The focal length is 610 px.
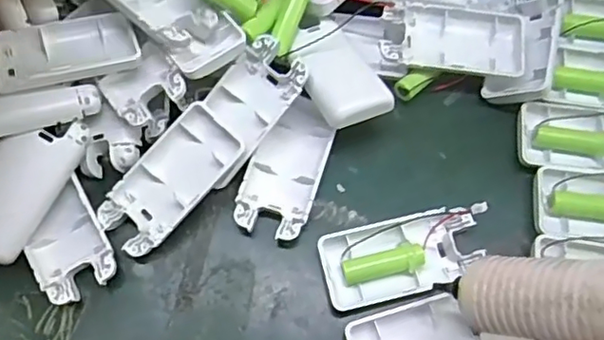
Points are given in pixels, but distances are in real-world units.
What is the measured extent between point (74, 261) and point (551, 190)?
0.295 metres

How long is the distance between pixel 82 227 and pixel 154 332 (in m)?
0.080

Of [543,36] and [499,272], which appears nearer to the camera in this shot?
[499,272]

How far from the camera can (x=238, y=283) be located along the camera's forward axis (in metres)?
0.367

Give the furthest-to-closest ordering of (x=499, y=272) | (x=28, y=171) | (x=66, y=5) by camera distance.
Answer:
(x=66, y=5)
(x=28, y=171)
(x=499, y=272)

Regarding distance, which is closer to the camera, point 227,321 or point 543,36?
point 227,321

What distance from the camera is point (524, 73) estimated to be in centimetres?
40.0

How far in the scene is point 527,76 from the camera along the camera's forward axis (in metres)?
0.402

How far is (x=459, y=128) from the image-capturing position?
41.1 centimetres

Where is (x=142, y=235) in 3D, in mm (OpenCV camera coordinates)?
(-95, 39, 364)

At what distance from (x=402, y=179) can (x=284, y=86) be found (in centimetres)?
9.6

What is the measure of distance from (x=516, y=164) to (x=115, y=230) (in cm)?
25.9

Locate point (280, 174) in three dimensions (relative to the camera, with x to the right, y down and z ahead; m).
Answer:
(-0.014, 0.003, 0.397)

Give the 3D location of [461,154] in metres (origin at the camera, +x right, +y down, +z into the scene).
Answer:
(0.105, -0.010, 0.401)

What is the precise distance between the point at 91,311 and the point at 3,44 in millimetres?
167

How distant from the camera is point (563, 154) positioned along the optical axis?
0.391 metres

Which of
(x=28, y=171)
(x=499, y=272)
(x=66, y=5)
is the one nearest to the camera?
(x=499, y=272)

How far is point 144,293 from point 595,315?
0.243 meters

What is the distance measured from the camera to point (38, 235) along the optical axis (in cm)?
36.9

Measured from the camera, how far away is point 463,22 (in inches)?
16.12

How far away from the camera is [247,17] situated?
1.258ft

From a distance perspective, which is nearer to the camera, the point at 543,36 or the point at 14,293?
the point at 14,293

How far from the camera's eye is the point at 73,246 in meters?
0.369
